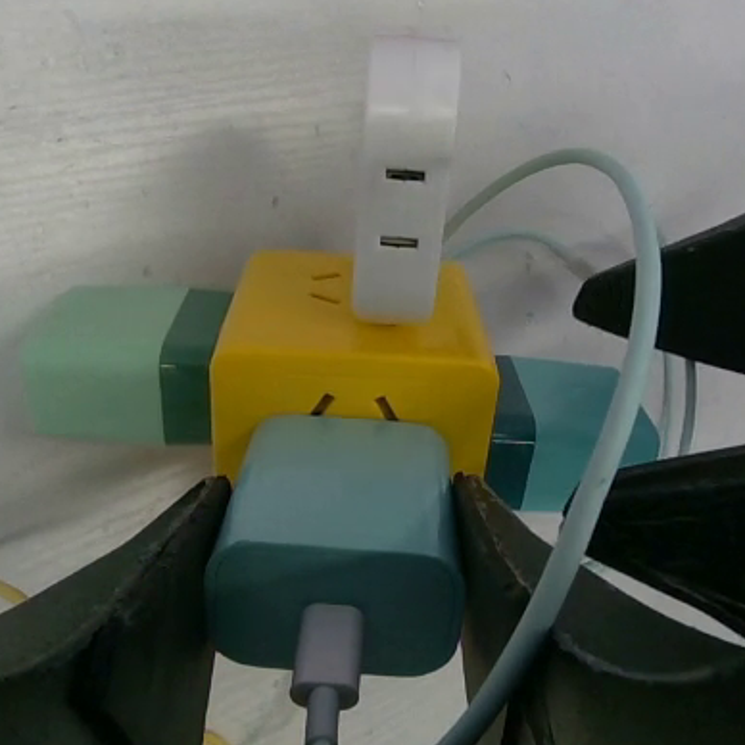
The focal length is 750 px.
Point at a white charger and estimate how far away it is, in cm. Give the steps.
Position in the image: (408, 202)
Edge pixels: (391, 321), (417, 40)
Apparent span = sqrt((417 - 391)^2 + (321 - 40)^2) = 282 px
True span ≈ 5.3 cm
Depth = focal length * true span / apparent span = 750 * 5.3 / 282 = 14.1 cm
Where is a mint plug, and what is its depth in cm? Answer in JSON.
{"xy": [112, 390], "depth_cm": 16.7}
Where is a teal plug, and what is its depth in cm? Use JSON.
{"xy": [329, 540], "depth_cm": 11.8}
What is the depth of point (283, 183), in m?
0.230
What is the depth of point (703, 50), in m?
0.320
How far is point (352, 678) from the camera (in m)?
0.111
